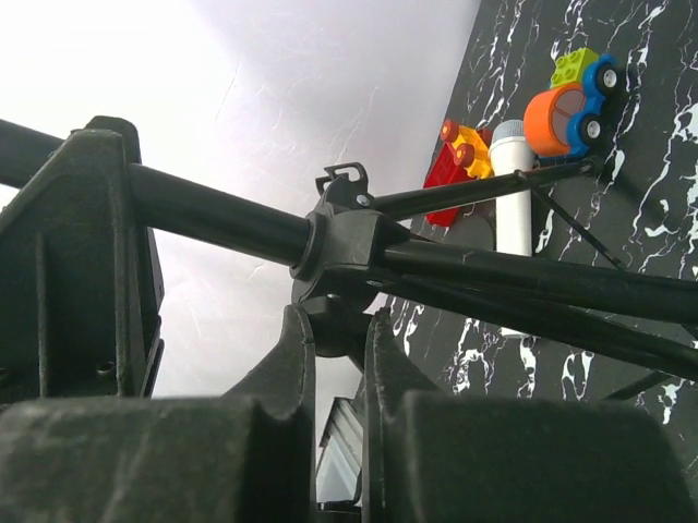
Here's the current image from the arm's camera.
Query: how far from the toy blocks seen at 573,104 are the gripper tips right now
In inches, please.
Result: 14.1 inches
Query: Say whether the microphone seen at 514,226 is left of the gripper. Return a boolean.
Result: false
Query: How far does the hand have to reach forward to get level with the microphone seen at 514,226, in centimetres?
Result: 22.7 centimetres
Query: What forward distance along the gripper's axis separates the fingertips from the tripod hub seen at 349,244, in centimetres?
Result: 1.9 centimetres
